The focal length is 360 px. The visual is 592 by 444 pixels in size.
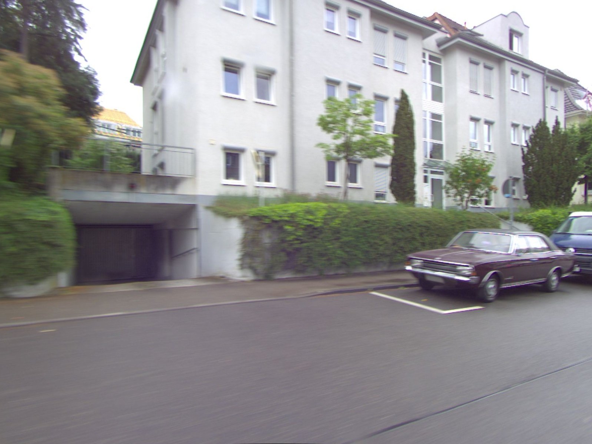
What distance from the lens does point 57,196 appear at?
9.48 metres

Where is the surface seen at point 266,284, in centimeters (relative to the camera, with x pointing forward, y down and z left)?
(868, 144, 72)

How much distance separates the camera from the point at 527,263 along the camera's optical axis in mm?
8188

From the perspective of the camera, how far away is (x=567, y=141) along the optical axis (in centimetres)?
1746

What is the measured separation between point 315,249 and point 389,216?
272 centimetres

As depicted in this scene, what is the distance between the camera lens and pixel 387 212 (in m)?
10.8

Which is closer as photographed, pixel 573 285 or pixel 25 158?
pixel 25 158

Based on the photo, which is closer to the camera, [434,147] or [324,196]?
[324,196]

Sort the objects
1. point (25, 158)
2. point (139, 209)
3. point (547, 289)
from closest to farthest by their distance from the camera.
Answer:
point (25, 158), point (547, 289), point (139, 209)

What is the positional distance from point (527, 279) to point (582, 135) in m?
13.5

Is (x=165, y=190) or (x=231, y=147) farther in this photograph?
(x=231, y=147)

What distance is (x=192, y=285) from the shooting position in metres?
8.01

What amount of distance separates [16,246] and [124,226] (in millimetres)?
11552

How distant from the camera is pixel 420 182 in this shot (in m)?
17.0

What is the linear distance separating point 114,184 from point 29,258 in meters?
4.27

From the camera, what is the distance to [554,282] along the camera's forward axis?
9.82 meters

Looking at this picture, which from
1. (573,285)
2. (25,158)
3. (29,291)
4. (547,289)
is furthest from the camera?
(573,285)

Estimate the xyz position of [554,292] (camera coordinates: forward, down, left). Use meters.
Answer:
(8.39, 1.53, -5.78)

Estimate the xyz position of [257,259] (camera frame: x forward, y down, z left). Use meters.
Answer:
(8.95, 0.88, 0.95)

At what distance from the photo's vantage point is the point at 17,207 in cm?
636

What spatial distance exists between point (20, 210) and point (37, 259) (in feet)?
2.93

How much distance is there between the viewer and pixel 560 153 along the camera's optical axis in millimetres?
17369

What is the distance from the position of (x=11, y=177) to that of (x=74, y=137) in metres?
1.75
